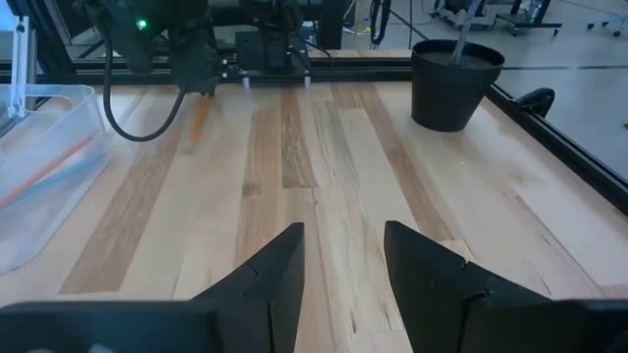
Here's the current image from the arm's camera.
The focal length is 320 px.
What's the distance from my viewpoint to point (x=598, y=282)? Measure in inches. Answer in JSON.
Answer: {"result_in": 10.5}
I want to know how far point (x=110, y=174) is from the camera. Measure in inches. Answer in JSON.
Answer: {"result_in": 14.1}
Which has the larger distance to the camera, point (x=347, y=99) or point (x=386, y=23)? Answer in JSON.
Answer: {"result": "point (x=386, y=23)"}
How far is it from point (x=598, y=282) over to point (x=121, y=268)? Measure in inches. Answer in JSON.
Answer: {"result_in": 15.8}
Compare the depth of point (x=278, y=101) and point (x=121, y=268). Which is farther? Answer in JSON.
Answer: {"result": "point (x=278, y=101)"}
distance camera point (x=63, y=51)
Measure in inches. Answer in JSON.
Answer: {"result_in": 19.8}
dist point (x=63, y=51) to point (x=386, y=23)? Measure in inches. Answer in JSON.
Answer: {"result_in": 47.3}
